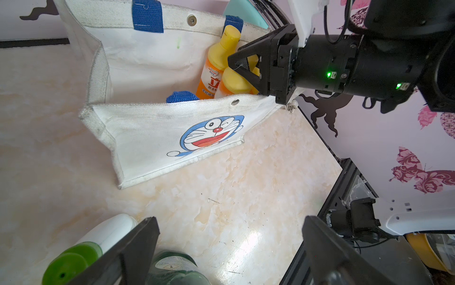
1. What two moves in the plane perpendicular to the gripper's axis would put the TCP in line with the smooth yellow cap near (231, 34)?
Right 0.1 inches, up 4.3 inches.
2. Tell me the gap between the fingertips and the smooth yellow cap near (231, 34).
10.1 inches.
